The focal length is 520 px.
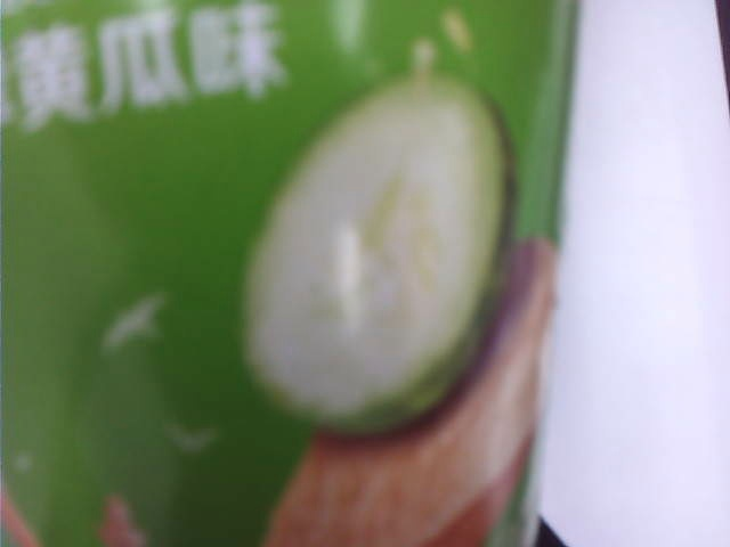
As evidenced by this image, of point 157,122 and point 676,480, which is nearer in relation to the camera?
point 157,122

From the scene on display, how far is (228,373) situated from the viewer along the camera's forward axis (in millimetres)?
68

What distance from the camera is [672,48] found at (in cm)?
28.8

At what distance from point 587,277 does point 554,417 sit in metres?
0.082

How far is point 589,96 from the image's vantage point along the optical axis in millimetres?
301

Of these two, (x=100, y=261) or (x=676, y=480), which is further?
(x=676, y=480)

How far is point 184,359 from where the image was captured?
2.66 inches

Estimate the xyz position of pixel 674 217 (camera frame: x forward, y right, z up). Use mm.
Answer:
(284, 163, 32)

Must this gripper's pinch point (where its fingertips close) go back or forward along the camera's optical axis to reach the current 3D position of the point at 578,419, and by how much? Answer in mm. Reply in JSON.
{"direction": "forward", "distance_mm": 198}

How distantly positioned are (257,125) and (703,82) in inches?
11.99

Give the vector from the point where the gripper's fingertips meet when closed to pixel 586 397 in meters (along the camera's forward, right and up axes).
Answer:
(0.198, 0.129, -0.031)

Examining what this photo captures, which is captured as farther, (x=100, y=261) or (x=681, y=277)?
(x=681, y=277)

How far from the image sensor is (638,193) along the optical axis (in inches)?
11.43

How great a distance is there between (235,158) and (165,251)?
0.014 meters

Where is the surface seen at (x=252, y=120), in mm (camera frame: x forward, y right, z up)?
(63, -15, 19)

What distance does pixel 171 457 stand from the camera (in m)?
0.071

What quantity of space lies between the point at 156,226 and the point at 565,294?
0.272m

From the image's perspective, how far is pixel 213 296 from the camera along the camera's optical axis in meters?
0.066

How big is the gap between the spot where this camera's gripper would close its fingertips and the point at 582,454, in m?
0.242

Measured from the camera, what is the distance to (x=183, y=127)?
62 millimetres

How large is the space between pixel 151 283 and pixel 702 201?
11.76 inches

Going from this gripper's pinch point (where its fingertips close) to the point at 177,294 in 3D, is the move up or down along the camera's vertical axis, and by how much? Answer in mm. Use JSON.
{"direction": "up", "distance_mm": 35}

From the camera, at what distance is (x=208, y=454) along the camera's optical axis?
0.233 ft

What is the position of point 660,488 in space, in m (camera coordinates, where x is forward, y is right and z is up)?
(0.278, 0.153, -0.114)
